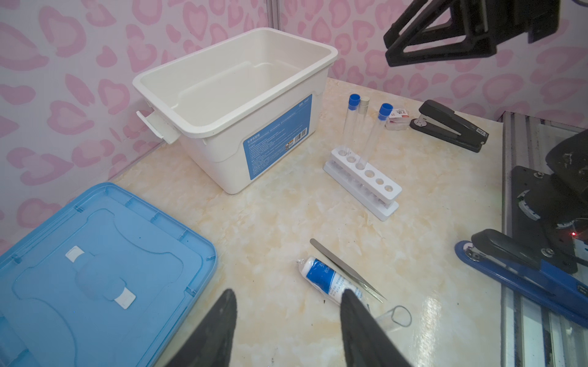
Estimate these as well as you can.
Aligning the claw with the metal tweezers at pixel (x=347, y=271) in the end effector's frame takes 9.7 centimeters right and 16.7 centimeters down.
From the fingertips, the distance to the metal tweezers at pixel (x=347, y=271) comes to 25.2 centimeters.
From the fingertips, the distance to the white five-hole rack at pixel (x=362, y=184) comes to 32.0 centimeters.
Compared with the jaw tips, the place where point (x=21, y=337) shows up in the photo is lower.
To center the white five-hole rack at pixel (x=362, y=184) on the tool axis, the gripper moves 14.4 centimeters right and 8.4 centimeters down.
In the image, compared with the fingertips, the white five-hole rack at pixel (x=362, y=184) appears higher.
